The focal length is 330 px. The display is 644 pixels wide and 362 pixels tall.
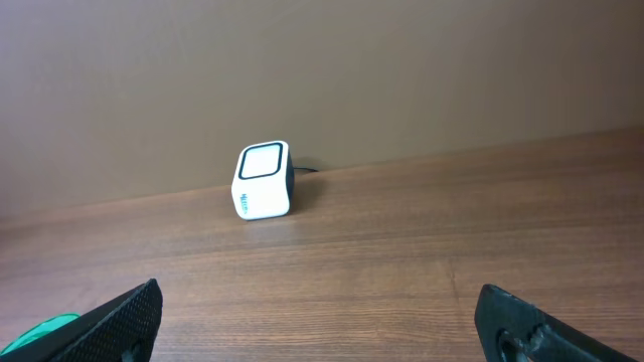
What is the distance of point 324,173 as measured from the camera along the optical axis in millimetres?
629

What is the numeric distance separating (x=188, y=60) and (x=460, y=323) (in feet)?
1.867

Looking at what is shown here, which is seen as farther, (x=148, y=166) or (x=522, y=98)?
(x=148, y=166)

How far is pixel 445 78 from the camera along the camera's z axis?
54.0 centimetres

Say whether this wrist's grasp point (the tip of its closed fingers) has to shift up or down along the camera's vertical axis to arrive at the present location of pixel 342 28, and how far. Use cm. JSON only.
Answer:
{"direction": "up", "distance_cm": 27.7}

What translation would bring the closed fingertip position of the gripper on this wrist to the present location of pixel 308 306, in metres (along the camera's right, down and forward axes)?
(-0.011, 0.096, 0.243)

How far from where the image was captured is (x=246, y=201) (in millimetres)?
509

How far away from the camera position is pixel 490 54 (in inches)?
20.26

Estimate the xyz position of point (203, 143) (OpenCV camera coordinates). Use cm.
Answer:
(-22.9, -7.3, 64.8)

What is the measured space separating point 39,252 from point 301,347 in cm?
56.6

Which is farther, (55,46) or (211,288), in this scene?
(55,46)

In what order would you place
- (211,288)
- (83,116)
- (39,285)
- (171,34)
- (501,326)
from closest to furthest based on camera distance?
(501,326) → (211,288) → (39,285) → (171,34) → (83,116)

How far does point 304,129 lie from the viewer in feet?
2.000

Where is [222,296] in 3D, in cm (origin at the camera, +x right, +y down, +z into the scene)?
(-11.2, 13.5, 37.8)

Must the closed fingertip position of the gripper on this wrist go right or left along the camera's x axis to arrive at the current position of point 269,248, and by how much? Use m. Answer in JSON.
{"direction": "left", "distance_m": 0.067}

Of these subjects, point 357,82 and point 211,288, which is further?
point 357,82

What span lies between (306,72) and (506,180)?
359mm

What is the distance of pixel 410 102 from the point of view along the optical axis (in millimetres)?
564

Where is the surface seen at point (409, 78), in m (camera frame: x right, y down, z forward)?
(0.151, -0.169, 0.546)

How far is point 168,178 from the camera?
0.696 meters

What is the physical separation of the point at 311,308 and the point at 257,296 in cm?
7.1

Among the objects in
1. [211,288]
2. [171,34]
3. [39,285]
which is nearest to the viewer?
[211,288]

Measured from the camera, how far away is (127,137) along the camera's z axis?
2.171 ft

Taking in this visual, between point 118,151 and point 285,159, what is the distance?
1.303 ft

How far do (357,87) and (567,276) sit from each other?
0.396 m

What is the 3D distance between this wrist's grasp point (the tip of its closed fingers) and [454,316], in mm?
247

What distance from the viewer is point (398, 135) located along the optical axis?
1.947 ft
